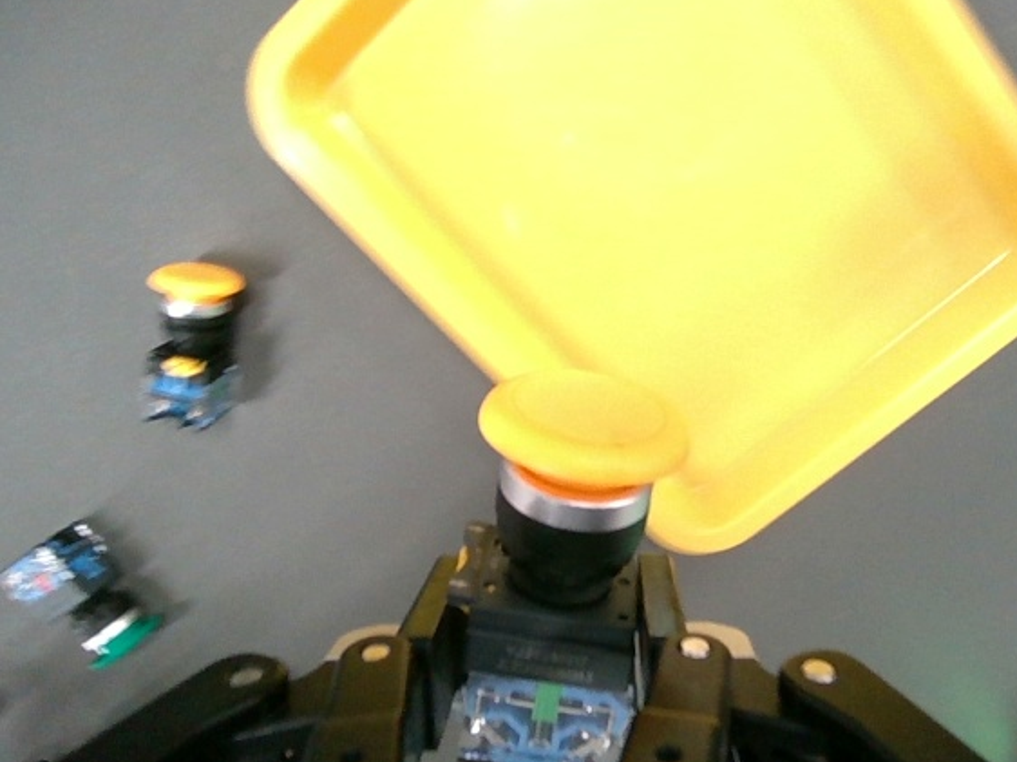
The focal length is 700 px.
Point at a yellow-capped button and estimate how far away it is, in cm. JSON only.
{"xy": [581, 428], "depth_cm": 13.3}
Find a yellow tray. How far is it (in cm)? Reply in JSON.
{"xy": [721, 163], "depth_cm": 34.2}
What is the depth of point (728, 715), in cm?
10.1
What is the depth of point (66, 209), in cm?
34.8
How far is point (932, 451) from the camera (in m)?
0.40
